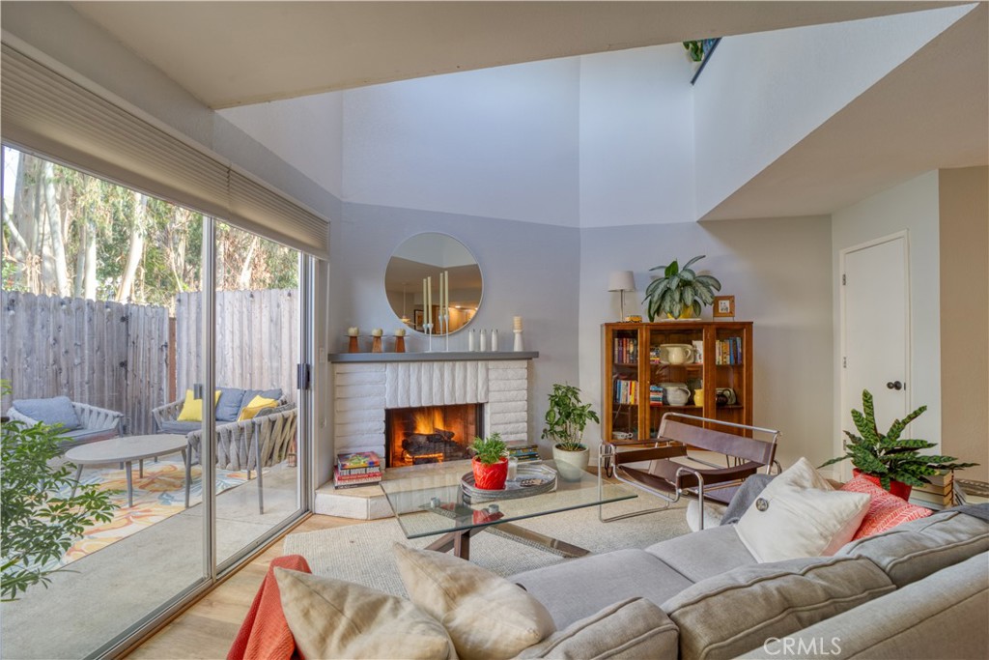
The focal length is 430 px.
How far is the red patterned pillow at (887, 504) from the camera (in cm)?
139.2
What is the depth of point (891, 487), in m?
1.69
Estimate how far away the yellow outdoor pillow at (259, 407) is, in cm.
259.0
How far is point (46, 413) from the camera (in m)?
1.48
